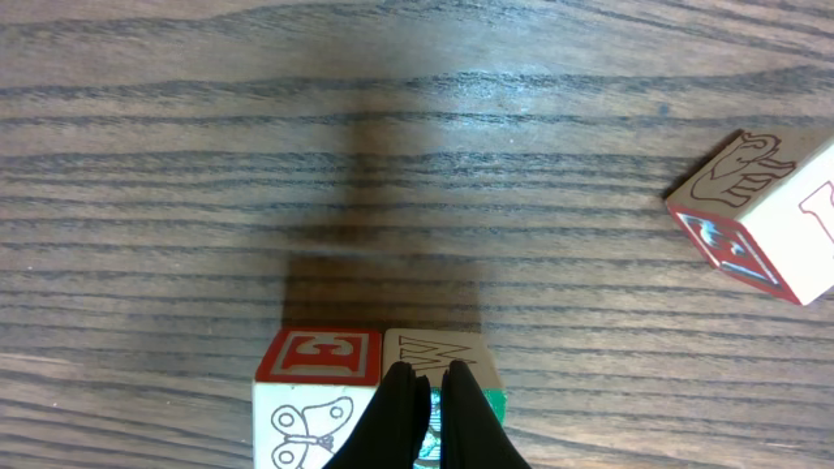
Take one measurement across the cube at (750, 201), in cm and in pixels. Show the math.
Real size ≈ 4.2 cm
Edges: (750, 130), (750, 284)
Size in the image = 284 − 130 = 154 px
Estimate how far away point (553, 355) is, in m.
0.132
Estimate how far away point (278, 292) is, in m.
0.123
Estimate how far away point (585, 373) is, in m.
0.134
